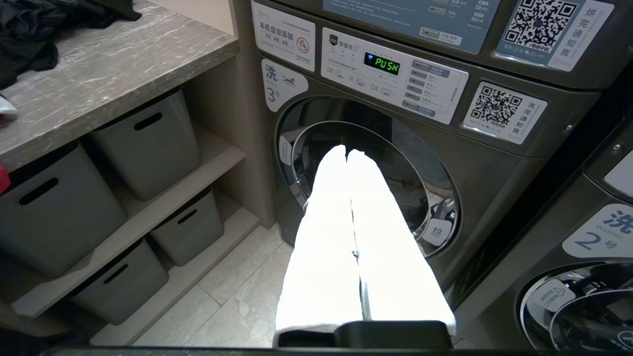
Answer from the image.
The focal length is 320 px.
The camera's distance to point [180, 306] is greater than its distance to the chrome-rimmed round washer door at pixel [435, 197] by 0.51 meters.
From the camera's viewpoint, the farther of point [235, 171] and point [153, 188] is point [235, 171].
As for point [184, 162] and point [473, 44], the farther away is point [184, 162].
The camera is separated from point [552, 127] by 0.49 meters.
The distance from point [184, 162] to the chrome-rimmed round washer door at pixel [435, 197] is 0.75 meters.
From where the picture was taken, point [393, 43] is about 0.54 meters away.
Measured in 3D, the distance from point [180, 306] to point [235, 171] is 0.56 meters.
